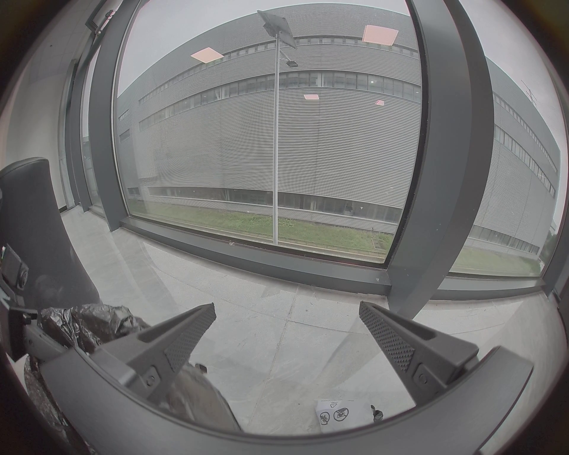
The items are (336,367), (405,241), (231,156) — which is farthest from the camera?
(231,156)

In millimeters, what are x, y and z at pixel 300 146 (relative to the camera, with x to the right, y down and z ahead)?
(42, -200, 348)

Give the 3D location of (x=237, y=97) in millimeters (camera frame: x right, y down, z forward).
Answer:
(-126, -358, 330)

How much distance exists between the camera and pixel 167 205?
585 millimetres

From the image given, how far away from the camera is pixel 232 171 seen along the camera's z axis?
1.410ft

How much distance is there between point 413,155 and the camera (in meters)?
0.268

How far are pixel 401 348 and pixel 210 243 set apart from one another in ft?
1.850

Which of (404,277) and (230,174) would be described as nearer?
(404,277)

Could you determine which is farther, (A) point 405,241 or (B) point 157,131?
(B) point 157,131

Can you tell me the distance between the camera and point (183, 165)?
47.2 cm

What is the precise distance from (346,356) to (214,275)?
1.326ft

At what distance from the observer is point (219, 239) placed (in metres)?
0.535

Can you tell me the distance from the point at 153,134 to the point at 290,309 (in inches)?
31.88

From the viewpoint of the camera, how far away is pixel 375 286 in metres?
0.347

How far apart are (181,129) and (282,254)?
0.551m

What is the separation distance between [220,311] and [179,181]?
0.485 m

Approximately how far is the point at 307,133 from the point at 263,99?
0.147 meters

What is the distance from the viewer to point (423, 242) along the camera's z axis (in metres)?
0.236

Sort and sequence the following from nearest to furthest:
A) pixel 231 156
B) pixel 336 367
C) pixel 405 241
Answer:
pixel 336 367 → pixel 405 241 → pixel 231 156

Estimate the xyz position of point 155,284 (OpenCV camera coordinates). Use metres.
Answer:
(-0.400, 0.174, 0.377)

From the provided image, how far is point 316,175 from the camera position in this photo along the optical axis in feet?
1.201

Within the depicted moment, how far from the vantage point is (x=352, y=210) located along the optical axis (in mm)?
374

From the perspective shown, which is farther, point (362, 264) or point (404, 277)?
point (362, 264)
